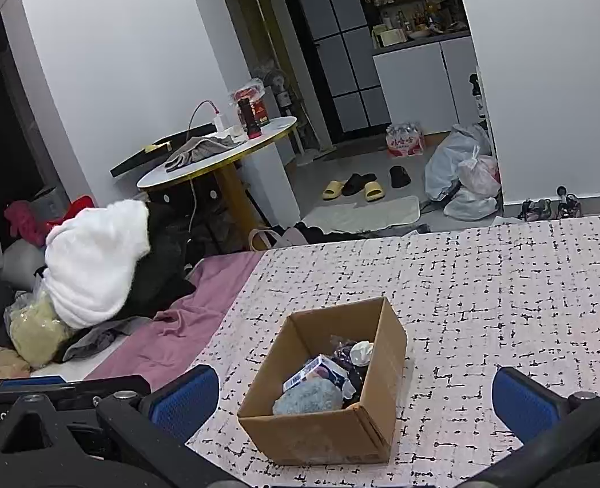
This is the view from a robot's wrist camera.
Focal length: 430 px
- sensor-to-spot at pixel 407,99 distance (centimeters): 279
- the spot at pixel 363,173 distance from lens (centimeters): 278
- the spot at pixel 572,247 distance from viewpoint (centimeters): 64
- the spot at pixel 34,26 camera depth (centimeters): 146
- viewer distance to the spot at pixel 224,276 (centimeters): 105
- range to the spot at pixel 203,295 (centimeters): 100
